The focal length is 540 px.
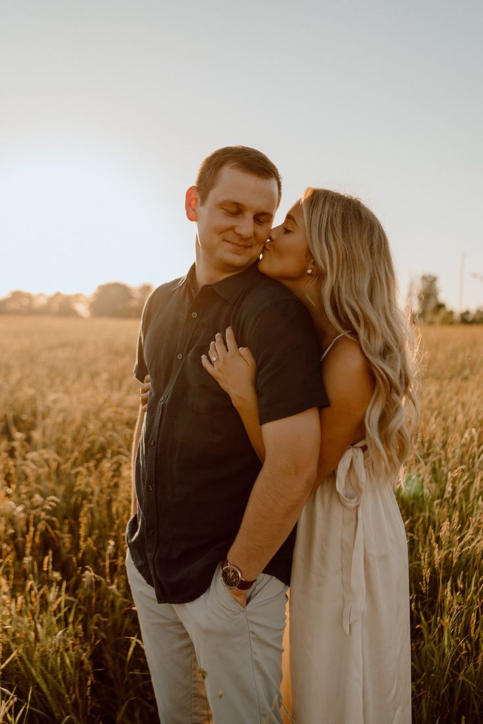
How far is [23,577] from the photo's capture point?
3.17 metres

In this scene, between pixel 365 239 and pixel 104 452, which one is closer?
pixel 365 239

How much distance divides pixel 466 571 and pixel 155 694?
1.55m

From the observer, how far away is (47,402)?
18.9ft

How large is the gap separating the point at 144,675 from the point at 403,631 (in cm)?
146

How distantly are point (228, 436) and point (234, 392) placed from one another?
0.19 meters

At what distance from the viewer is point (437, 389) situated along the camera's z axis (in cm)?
511

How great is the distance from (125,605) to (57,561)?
0.71 meters

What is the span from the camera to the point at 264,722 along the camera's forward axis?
1.79m

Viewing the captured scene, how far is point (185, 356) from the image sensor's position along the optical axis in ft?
6.68

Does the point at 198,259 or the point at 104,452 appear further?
the point at 104,452

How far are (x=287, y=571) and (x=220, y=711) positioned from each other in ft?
1.69

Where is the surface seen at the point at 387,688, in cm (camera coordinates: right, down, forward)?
(53, 119, 195)

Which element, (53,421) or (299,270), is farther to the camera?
(53,421)

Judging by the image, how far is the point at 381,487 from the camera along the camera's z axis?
1.98 metres

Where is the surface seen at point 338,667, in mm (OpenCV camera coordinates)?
(346, 1087, 1912)

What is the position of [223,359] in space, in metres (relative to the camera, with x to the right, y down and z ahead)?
(-0.06, -0.01, 1.83)

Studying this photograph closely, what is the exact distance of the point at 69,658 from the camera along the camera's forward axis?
257cm

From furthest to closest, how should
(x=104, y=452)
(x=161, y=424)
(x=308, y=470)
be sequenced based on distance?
(x=104, y=452) → (x=161, y=424) → (x=308, y=470)

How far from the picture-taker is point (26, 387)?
682 centimetres

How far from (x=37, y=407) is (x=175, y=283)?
13.8 feet

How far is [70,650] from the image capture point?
2580mm

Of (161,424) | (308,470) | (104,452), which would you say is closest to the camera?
(308,470)
